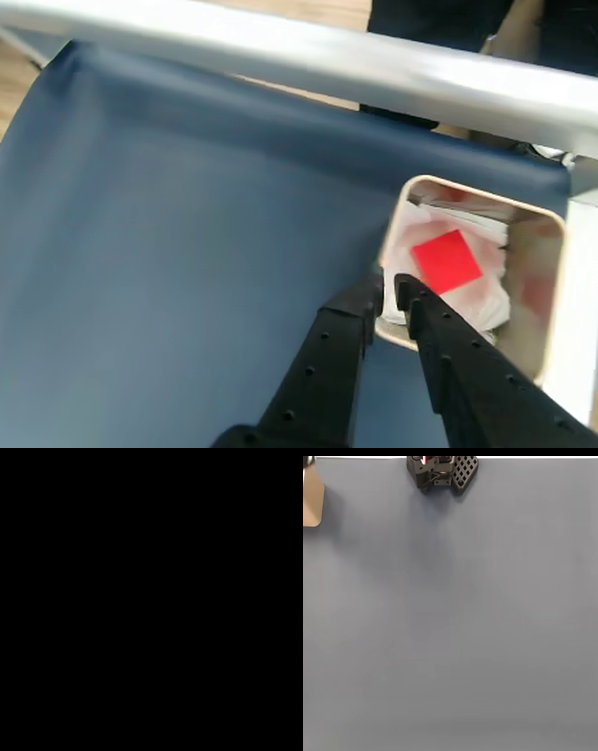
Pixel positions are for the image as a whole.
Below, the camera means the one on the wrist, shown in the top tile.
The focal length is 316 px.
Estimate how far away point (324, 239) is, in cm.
22.8
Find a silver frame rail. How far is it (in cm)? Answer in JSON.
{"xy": [324, 54], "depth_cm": 16.1}
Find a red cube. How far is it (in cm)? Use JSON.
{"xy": [446, 259], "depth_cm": 18.8}
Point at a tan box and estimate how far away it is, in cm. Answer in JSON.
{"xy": [553, 300], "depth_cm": 13.5}
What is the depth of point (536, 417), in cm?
6.3
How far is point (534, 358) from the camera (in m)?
0.137
